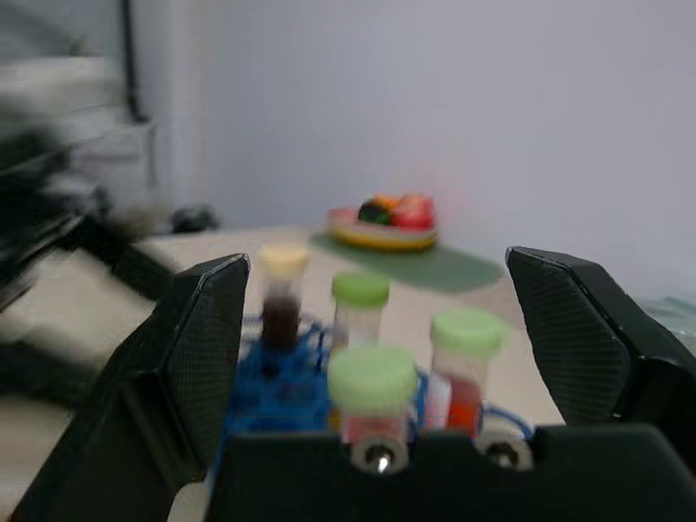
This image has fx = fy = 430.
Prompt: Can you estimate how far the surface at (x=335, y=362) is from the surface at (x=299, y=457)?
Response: 119mm

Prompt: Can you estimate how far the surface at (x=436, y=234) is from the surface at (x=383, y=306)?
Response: 535mm

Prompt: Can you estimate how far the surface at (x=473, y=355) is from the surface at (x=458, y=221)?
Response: 551mm

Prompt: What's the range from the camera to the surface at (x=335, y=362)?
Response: 168mm

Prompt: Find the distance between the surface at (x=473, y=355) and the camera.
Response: 203mm

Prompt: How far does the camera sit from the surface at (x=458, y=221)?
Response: 726mm

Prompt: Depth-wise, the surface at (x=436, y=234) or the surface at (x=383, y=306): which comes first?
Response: the surface at (x=383, y=306)

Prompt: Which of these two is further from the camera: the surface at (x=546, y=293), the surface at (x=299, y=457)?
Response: the surface at (x=546, y=293)

